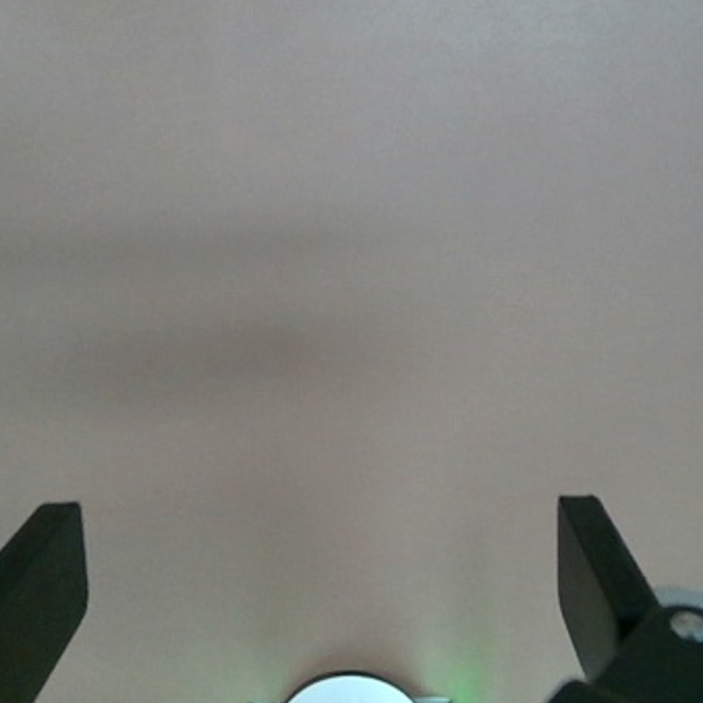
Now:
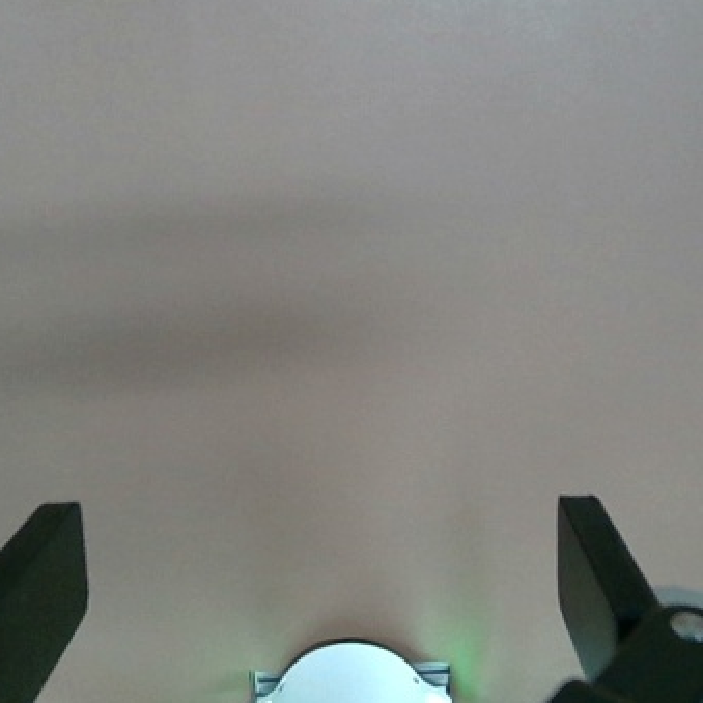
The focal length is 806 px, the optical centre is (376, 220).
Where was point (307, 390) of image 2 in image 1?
[316, 418]
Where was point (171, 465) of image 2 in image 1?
[177, 490]
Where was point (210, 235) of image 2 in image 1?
[225, 261]
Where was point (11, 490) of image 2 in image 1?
[16, 511]
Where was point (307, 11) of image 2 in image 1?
[329, 44]
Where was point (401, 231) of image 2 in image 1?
[414, 262]
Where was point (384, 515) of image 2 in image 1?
[389, 545]
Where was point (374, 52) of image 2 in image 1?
[392, 86]
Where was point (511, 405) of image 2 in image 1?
[518, 438]
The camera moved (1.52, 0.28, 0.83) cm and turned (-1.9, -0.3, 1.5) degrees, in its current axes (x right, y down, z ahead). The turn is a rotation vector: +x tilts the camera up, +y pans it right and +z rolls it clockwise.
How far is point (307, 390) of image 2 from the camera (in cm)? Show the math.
Match in image 1: (316, 418)
Lens distortion: small
Without the rotation = (316, 418) rotated by (1.9, 0.3, -1.5) degrees = (325, 391)
Parallax in x = 325 - 307 = 18 px
Pixels from centre = 325 - 376 = -51 px
Depth = (focal length * move right - pixels from centre * move ahead) / parallax = (806 * 1.52 - (-51) * 0.83) / 18 = (1225.12 - (-42.33)) / 18 = 1267.45 / 18 = 70.4 cm
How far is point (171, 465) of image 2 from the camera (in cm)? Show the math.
Match in image 1: (177, 490)
Lens distortion: small
Without the rotation = (177, 490) rotated by (1.9, 0.3, -1.5) degrees = (190, 465)
Parallax in x = 190 - 171 = 19 px
Pixels from centre = 190 - 376 = -186 px
Depth = (focal length * move right - pixels from centre * move ahead) / parallax = (806 * 1.52 - (-186) * 0.83) / 19 = (1225.12 - (-154.38)) / 19 = 1379.5 / 19 = 72.6 cm
